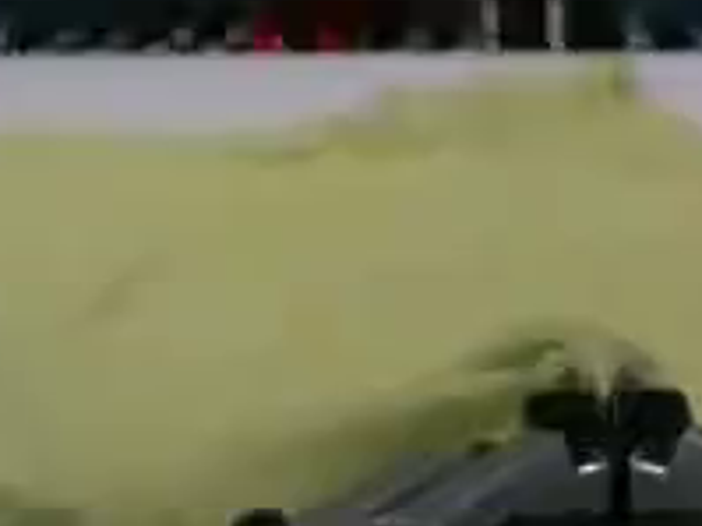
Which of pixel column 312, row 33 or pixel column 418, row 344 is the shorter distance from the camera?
Pixel column 418, row 344 is closer to the camera.
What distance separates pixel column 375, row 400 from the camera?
0.408 meters from the camera.
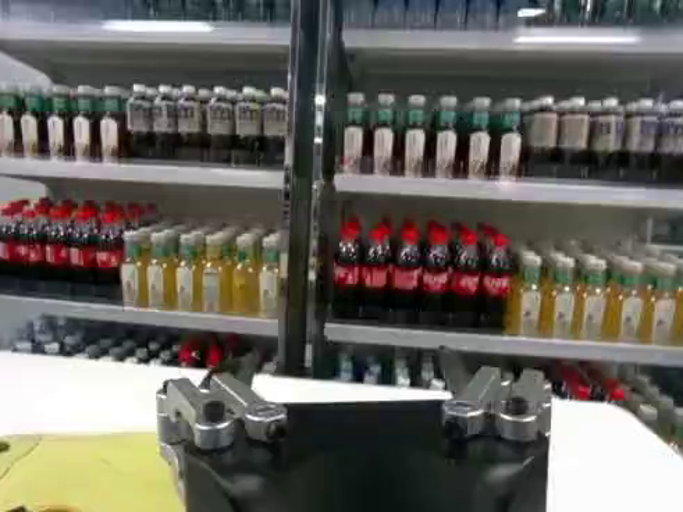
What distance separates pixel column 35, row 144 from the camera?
1.196 meters from the camera.
